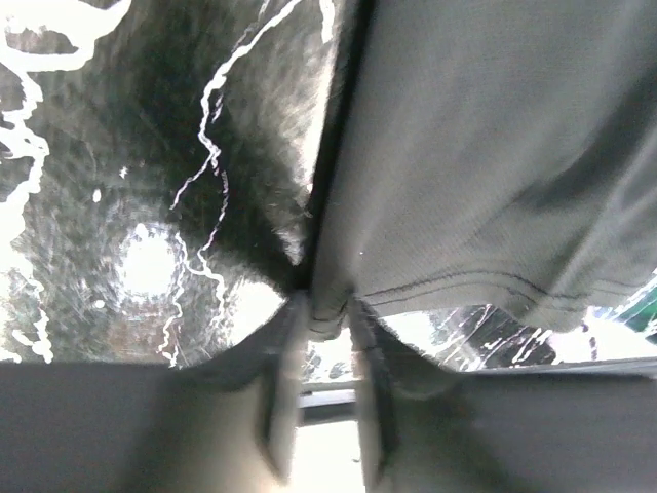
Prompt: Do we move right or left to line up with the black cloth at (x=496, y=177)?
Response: Should be right.

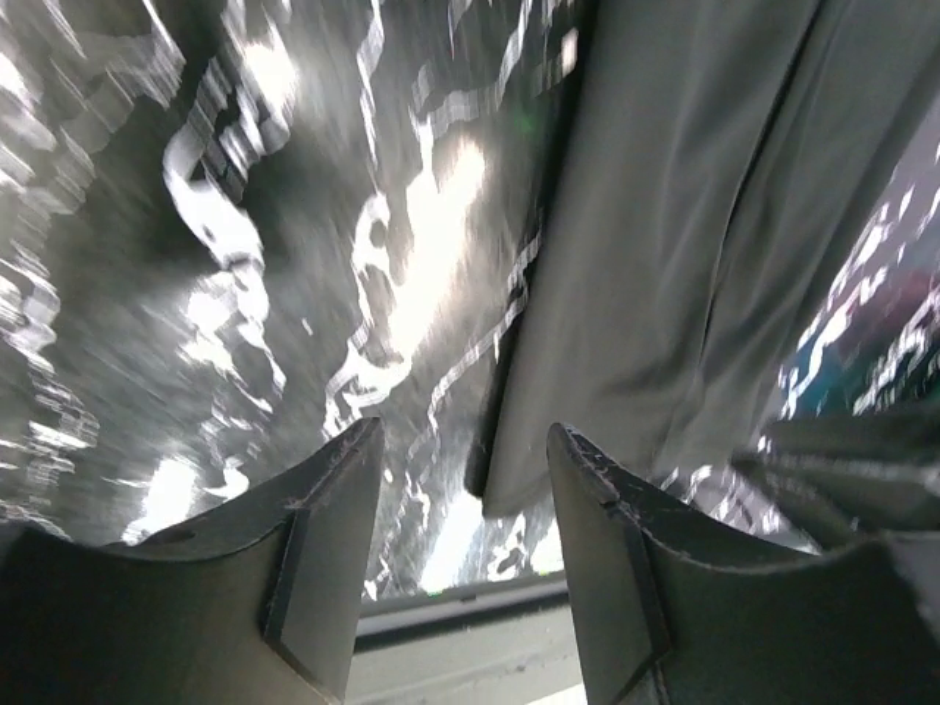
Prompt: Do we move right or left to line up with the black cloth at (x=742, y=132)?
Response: Should be right.

